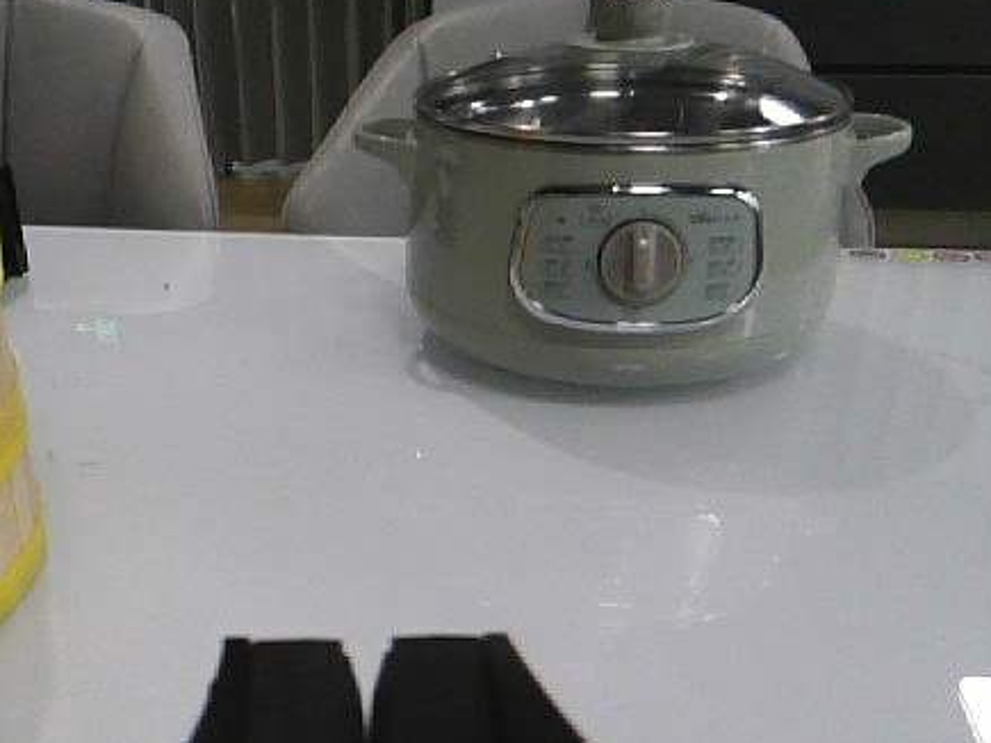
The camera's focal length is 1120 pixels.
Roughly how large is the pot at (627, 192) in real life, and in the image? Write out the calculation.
Physical size ≈ 25.3 cm
Edges: (420, 89), (822, 313)
Size in pixels = √((822 − 420)² + (313 − 89)²) = 460 px
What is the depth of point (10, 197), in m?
0.78
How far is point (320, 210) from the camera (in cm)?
94.1
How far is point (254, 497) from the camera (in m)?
0.52
